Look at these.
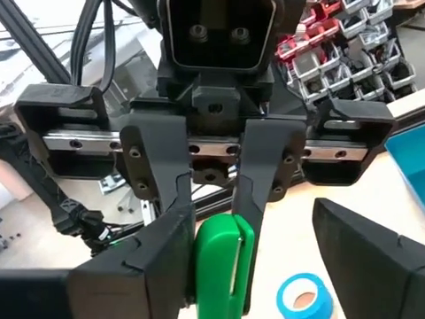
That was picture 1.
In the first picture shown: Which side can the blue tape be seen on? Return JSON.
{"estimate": "right"}
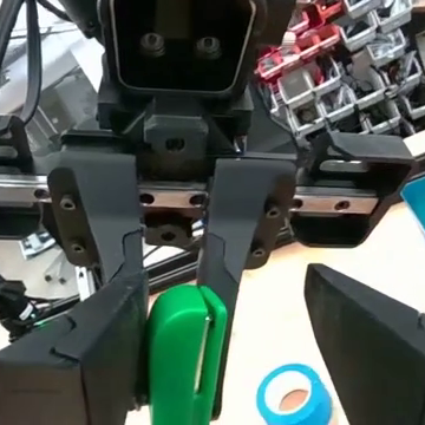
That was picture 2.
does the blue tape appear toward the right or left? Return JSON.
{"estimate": "right"}
